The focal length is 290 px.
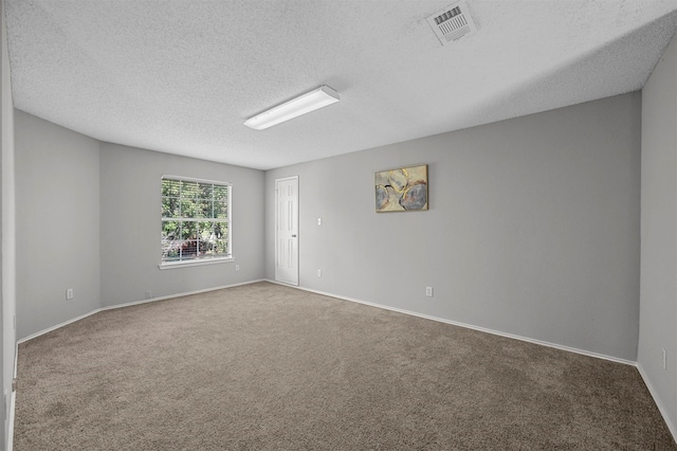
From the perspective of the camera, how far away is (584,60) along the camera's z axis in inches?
85.4

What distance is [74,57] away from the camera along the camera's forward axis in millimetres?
2123

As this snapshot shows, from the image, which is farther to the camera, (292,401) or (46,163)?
(46,163)

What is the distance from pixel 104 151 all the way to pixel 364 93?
12.8 ft

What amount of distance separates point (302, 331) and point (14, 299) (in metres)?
2.71

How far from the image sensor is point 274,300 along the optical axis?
4.79 metres

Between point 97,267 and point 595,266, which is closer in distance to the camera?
point 595,266

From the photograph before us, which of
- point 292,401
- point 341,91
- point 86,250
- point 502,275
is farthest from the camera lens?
point 86,250

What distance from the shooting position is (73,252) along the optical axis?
374 cm

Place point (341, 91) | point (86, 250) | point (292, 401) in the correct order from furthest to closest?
point (86, 250) → point (341, 91) → point (292, 401)

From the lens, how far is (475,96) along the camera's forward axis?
2.76m

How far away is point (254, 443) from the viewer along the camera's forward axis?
1.72 meters

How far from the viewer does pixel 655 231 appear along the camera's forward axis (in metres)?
2.22

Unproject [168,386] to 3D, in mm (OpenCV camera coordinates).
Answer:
(-1321, 1255, 2287)

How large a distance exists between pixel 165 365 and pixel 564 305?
3861mm

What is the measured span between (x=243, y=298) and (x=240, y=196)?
6.91ft

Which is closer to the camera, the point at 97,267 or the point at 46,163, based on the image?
the point at 46,163

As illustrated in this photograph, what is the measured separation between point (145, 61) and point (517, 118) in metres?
3.58

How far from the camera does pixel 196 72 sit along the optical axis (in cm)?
230

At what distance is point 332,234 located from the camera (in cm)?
507

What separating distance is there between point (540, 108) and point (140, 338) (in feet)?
16.1

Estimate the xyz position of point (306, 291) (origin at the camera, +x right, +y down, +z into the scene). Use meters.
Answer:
(-0.59, 1.21, 5.37)

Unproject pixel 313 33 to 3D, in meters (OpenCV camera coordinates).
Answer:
(-0.16, -1.21, 1.85)
